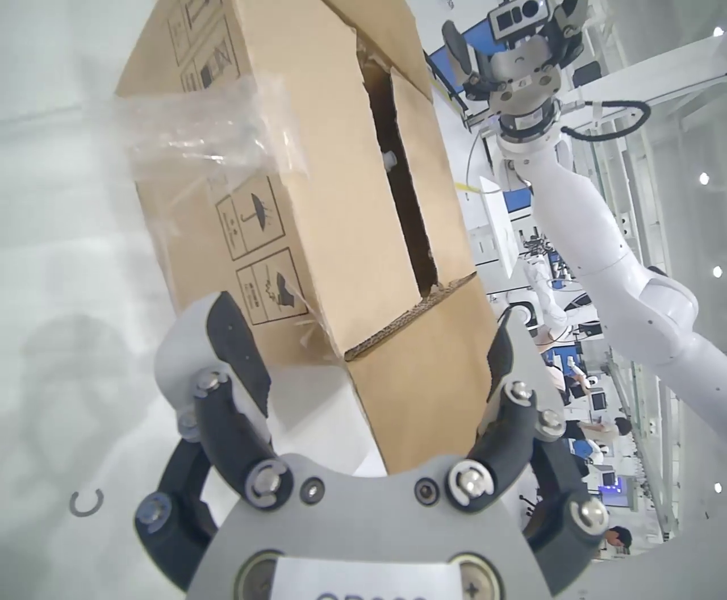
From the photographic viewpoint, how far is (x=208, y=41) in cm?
12.8

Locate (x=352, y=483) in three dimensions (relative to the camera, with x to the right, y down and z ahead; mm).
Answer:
(-4, 42, 61)

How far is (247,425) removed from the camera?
0.07 meters

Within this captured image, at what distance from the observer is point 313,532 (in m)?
0.05

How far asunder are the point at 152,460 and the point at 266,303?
0.15 meters

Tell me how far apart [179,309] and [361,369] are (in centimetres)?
16.7

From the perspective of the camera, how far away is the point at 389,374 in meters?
0.15

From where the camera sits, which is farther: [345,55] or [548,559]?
[345,55]

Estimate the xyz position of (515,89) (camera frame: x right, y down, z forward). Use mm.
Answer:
(147, -214, 263)

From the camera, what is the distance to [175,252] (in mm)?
194

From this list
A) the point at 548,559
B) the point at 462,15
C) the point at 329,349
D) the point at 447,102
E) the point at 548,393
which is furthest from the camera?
the point at 447,102

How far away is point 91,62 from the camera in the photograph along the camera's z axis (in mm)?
186

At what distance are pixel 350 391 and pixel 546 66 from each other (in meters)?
0.41

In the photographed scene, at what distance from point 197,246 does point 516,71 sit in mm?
327

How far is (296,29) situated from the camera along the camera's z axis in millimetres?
143

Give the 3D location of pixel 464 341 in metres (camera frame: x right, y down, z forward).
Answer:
(0.085, 0.038, 0.247)

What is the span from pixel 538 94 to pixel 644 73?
5422 millimetres

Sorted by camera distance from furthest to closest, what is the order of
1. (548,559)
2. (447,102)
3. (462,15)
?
(447,102), (462,15), (548,559)

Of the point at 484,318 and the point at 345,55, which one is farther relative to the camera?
the point at 484,318

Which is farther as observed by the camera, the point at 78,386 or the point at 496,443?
the point at 78,386

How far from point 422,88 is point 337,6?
6.82 inches

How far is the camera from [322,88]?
0.502 feet

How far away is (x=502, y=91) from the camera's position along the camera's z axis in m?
0.27
